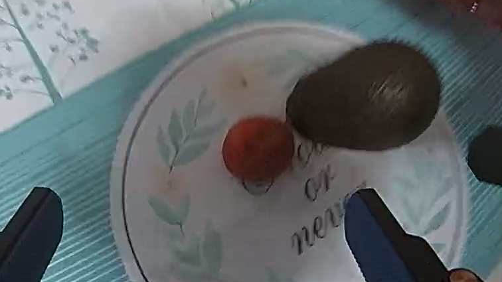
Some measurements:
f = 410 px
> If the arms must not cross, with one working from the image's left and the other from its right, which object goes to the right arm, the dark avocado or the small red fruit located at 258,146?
The dark avocado.
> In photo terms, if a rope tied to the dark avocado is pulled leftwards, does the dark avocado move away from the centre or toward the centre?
Toward the centre.
